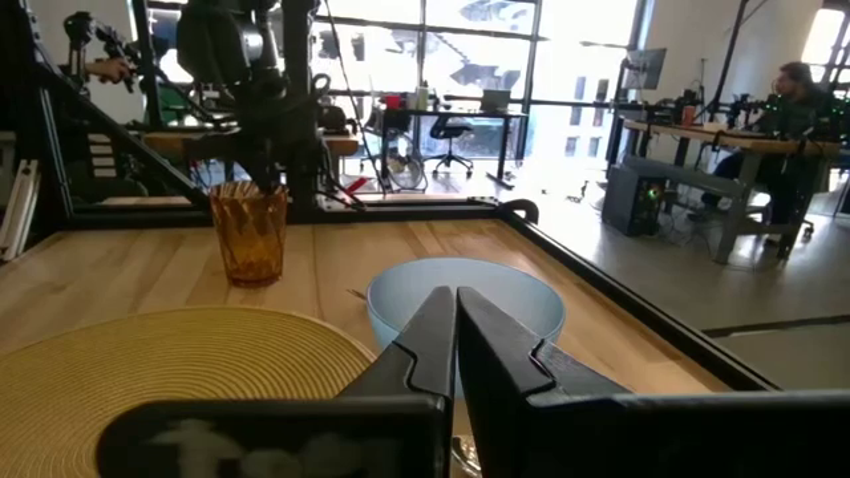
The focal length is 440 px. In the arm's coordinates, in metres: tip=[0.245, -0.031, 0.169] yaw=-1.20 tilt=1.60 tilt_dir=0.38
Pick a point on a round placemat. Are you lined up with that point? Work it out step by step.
Round placemat: at (222, 352)
Going straight down, the gripper lands: below the image
Offset right in the image: about -0.186 m
Offset up in the image: about 0.236 m
Image right, in the arm's axes = (cos(yaw), sin(yaw)) = (cos(-1.20), sin(-1.20)) = (0.362, -0.932)
Image up, in the arm's axes = (-sin(yaw), cos(yaw)) = (0.932, 0.362)
Move = offset right * image right + offset up * image up = -0.186 * (0.362, -0.932) + 0.236 * (0.932, 0.362) = (0.153, 0.259) m
New position = tip + move = (0.245, -0.031) + (0.153, 0.259) = (0.398, 0.228) m
Distance to move = sqrt(0.153^2 + 0.259^2) = 0.301 m
Lined up (within 0.02 m)? 0.301 >= 0.02, so no
